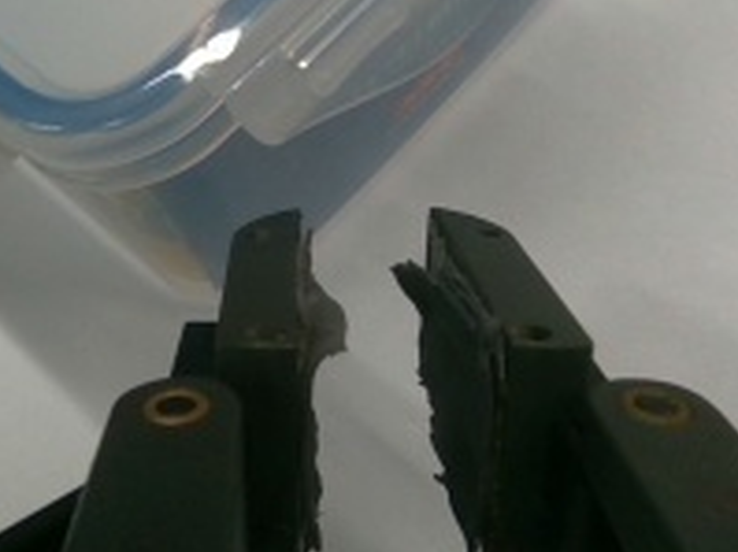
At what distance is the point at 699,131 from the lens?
0.163 m

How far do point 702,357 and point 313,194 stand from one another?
76mm

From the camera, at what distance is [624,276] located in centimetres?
15.3

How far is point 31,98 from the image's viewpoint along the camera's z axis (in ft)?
0.338

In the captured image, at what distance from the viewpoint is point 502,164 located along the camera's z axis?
16.4 centimetres

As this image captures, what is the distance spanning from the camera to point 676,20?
0.174 metres

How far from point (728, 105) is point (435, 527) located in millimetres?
100

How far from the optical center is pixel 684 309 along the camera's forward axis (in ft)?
0.490

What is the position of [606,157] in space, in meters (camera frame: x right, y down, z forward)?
(0.046, -0.024, 0.163)

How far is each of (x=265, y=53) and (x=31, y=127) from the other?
33 millimetres

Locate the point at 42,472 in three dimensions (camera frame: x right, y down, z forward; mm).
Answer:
(-61, 37, 149)

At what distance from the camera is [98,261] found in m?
0.165

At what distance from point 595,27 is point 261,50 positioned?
0.095m

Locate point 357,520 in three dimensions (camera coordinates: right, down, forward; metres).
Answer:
(-0.002, 0.042, 0.141)

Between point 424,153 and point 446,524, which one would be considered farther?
point 424,153

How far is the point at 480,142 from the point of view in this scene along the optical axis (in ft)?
0.548

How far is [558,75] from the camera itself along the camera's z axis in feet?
0.563

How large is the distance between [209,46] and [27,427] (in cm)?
9.0
